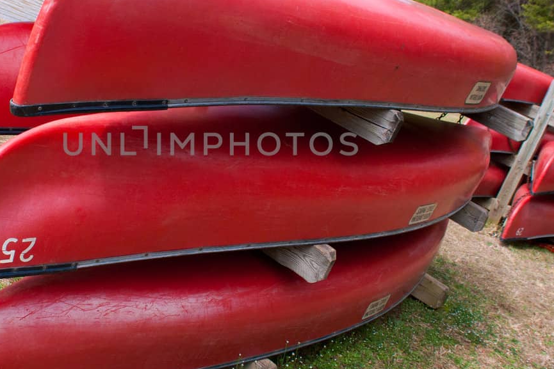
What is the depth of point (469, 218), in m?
4.793
